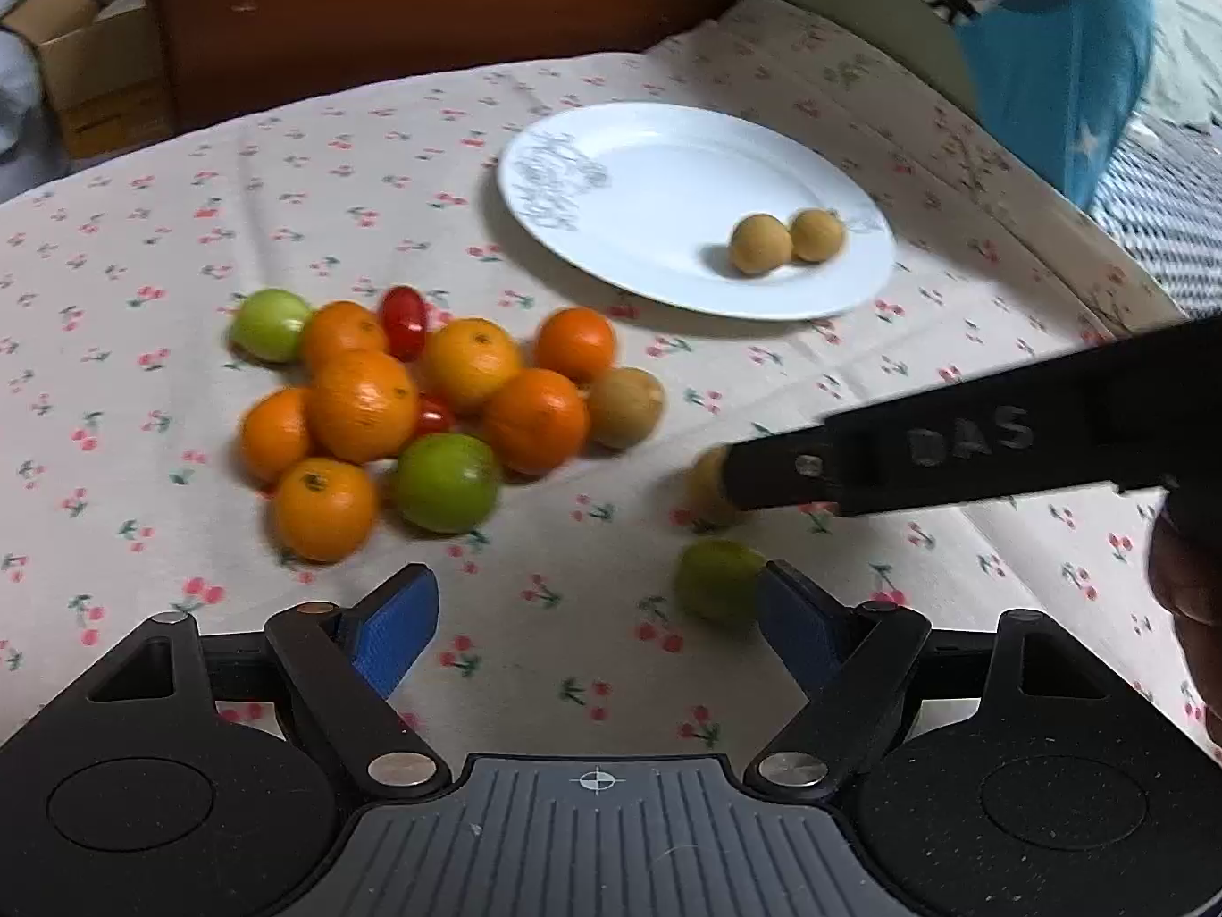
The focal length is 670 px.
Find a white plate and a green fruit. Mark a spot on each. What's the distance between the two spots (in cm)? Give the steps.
White plate: at (640, 193), depth ≈ 33.3 cm
Green fruit: at (446, 475), depth ≈ 18.5 cm
Gap across the image ≈ 14.6 cm
Depth gap = 33.3 - 18.5 = 14.8 cm
Straight-line distance = sqrt(gap across the image^2 + depth gap^2) = sqrt(14.6^2 + 14.8^2) = 20.8 cm
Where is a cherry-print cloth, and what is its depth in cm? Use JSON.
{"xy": [63, 496], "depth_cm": 18.1}
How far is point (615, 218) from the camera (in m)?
0.313
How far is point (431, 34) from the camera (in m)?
0.415
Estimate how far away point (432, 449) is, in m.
0.188
